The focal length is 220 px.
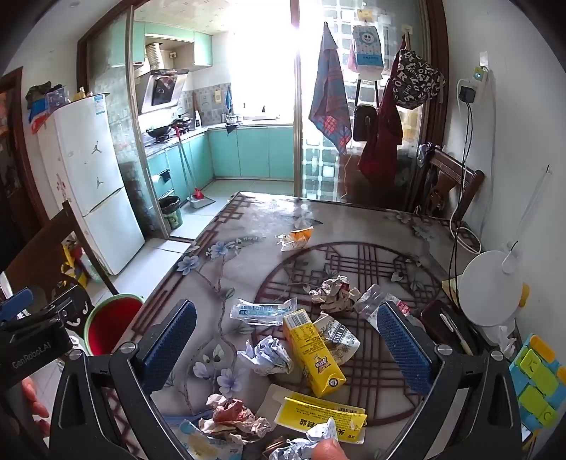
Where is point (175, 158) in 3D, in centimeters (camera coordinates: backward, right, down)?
(-202.3, -115.7, -86.4)

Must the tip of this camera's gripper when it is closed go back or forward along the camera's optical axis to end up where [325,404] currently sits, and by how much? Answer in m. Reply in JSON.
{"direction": "forward", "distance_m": 0.090}

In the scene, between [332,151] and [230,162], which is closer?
[332,151]

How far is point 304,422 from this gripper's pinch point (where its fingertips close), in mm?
199

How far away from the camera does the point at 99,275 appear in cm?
55.2

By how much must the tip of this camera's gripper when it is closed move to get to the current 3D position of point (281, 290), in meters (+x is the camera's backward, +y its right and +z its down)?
(-0.308, -0.006, 0.069)

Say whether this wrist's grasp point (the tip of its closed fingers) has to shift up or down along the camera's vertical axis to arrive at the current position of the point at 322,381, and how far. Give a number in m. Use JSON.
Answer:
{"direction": "down", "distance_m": 0.146}

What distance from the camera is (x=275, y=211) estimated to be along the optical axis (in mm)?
693

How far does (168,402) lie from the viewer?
9.41 inches

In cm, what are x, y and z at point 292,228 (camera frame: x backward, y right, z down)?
(-61.3, 2.6, -3.0)

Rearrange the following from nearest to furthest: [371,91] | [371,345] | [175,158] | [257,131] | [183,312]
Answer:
[183,312] < [371,345] < [371,91] < [175,158] < [257,131]

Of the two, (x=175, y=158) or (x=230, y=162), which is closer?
(x=175, y=158)

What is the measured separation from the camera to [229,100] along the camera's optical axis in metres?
2.679

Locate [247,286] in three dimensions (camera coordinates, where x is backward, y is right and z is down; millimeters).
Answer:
(-447, -75, 99)

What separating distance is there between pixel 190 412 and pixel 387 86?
1.263 m

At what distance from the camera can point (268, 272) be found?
1.570 feet

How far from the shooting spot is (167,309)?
39.3 cm

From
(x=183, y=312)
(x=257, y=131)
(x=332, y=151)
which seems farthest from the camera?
(x=257, y=131)

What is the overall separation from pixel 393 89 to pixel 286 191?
1893 millimetres

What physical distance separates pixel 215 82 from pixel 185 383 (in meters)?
3.560

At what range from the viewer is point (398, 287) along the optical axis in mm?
425

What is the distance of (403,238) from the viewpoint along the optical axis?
0.562 metres

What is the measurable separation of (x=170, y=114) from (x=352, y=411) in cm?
334.0

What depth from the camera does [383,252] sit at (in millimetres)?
519

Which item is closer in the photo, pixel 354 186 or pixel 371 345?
pixel 371 345

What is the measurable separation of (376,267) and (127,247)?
1944 mm

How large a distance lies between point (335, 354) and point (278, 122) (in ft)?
8.597
